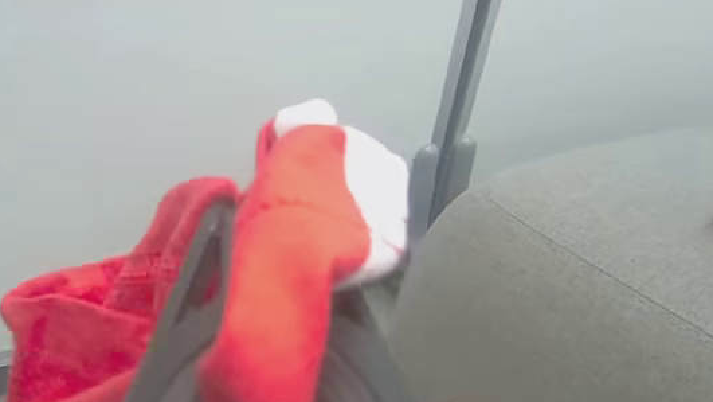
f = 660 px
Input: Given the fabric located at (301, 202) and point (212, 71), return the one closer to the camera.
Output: The closer one is the fabric located at (301, 202).
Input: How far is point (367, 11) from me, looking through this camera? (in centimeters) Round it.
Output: The depth is 75 cm.
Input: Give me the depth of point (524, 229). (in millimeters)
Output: It's about 554 mm away.
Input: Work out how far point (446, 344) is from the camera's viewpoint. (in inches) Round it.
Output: 23 in, roughly.
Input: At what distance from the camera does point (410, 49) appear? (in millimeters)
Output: Point (410, 49) sits about 820 mm away.
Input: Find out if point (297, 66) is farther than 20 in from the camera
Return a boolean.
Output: true
